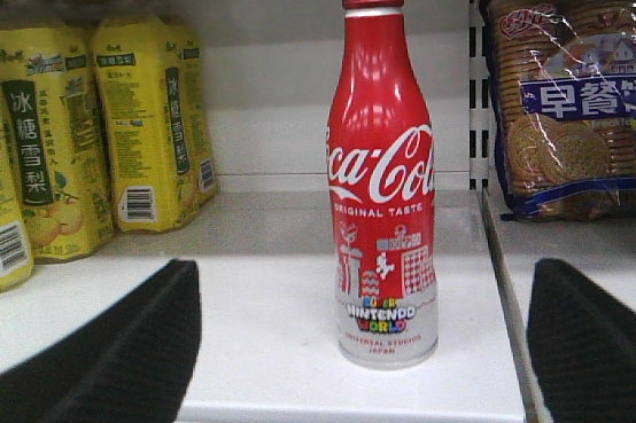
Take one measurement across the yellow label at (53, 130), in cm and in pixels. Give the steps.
Real size ~ 16.9 cm
Edges: (38, 28), (73, 258)
Apparent size = sqrt((73 - 38)**2 + (258 - 28)**2) = 233 px
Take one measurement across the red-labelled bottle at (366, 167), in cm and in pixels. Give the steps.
Real size ~ 5.0 cm
Edges: (327, 168), (433, 166)
Apparent size = sqrt((433 - 327)**2 + (168 - 166)**2) = 106 px
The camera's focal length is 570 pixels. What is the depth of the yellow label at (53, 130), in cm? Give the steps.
Depth = focal length * real size / apparent size = 570 * 16.9 / 233 = 41.3 cm
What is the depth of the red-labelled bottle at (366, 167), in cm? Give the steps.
Depth = focal length * real size / apparent size = 570 * 5.0 / 106 = 26.9 cm
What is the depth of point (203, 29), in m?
0.56
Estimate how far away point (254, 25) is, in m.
0.56
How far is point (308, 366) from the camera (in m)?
0.28
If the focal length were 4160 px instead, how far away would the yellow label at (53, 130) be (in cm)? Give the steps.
Depth = focal length * real size / apparent size = 4160 * 16.9 / 233 = 301.7 cm
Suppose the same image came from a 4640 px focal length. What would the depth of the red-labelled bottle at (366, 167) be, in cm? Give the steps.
Depth = focal length * real size / apparent size = 4640 * 5.0 / 106 = 218.9 cm
